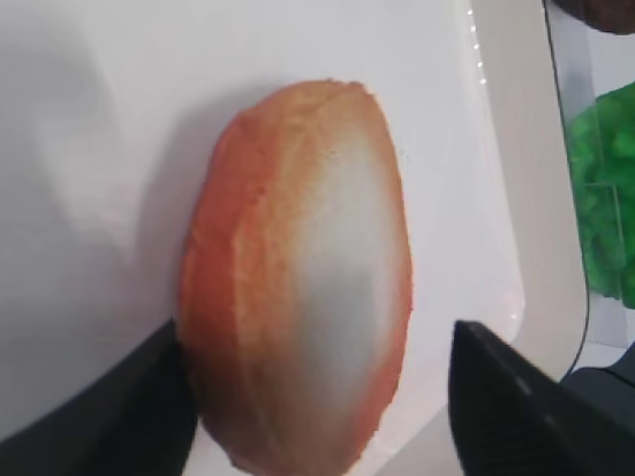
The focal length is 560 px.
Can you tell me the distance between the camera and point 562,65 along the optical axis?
0.804ft

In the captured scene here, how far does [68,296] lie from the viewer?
132mm

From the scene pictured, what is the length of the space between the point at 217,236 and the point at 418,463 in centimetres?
14.0

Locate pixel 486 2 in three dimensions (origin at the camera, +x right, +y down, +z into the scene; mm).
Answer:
(64, -89, 211)

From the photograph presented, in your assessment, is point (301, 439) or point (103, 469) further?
point (301, 439)

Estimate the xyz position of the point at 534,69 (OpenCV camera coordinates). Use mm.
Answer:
(84, -65, 217)

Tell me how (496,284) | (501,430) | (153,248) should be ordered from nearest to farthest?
(501,430) < (153,248) < (496,284)

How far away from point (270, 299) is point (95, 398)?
34 millimetres

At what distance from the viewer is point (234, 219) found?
0.106m

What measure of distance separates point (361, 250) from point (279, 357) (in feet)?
0.099

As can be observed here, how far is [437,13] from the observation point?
0.657ft

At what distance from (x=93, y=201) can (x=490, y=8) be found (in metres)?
0.162

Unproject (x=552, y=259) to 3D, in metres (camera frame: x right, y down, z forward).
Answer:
(0.102, 0.009, 0.246)

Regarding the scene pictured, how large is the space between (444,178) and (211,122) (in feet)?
0.324

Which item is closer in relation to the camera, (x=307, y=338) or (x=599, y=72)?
(x=307, y=338)

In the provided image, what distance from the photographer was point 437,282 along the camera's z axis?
0.707 ft

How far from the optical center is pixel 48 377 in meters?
0.132

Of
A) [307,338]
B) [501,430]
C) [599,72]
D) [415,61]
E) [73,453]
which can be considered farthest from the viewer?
[599,72]

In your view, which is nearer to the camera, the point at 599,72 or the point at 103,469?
the point at 103,469

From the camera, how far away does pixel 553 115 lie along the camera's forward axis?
22.1 cm

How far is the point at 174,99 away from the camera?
0.467 feet

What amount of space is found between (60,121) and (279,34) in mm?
66

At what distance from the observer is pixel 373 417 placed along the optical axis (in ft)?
0.441
